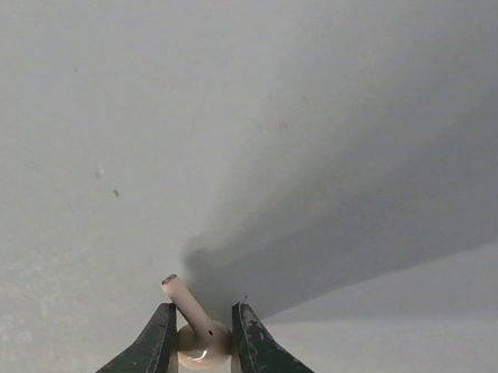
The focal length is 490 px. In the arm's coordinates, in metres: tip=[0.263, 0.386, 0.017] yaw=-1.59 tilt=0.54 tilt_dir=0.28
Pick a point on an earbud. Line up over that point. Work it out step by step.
Earbud: at (203, 336)
Spot straight below the gripper: (207, 312)
Gap right in the image ≈ 0.001 m
Gap up in the image ≈ -0.004 m
Image right, in the arm's axes = (cos(yaw), sin(yaw)) = (cos(-1.59), sin(-1.59)) = (-0.019, -1.000)
Image up, in the arm's axes = (-sin(yaw), cos(yaw)) = (1.000, -0.019)
Move = gap right × image right + gap up × image up = 0.001 × (-0.019, -1.000) + (-0.004) × (1.000, -0.019) = (-0.004, -0.001) m
Goal = tip + move = (0.263, 0.386) + (-0.004, -0.001) = (0.259, 0.385) m
Distance to move = √((-0.004)² + (-0.001)²) = 0.004 m
Lined up before the move (within 0.02 m)? 0.004 < 0.02, so yes
